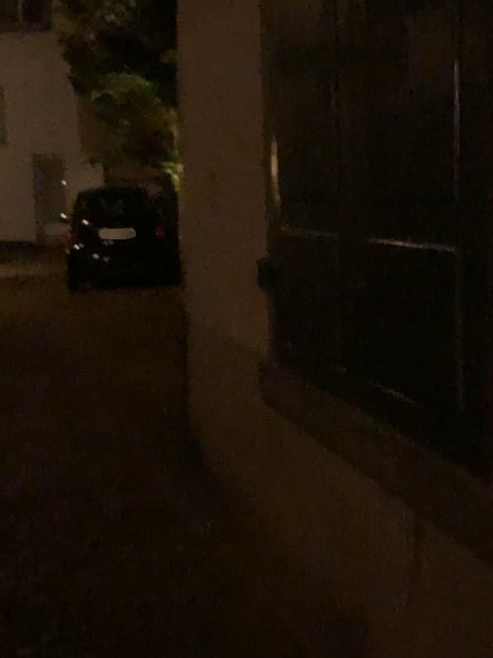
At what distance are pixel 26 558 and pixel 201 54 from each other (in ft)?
6.92

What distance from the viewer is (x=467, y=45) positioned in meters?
1.90

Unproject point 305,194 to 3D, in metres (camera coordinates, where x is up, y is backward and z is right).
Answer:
(0.40, -2.86, 0.18)

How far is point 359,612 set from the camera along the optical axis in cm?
266

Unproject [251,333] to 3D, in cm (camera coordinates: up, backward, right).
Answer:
(-2, -363, 2)

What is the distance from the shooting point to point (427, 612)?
2.24 meters

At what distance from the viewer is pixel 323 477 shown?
2891mm

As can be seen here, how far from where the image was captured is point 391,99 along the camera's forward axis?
2239mm

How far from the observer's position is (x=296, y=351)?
3.04m

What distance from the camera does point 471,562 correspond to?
6.67 feet

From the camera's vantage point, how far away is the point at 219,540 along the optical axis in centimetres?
399

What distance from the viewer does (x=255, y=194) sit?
3633 mm

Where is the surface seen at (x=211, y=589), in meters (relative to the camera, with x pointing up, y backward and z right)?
(-0.94, -3.55, -0.13)

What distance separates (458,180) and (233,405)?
2004 mm
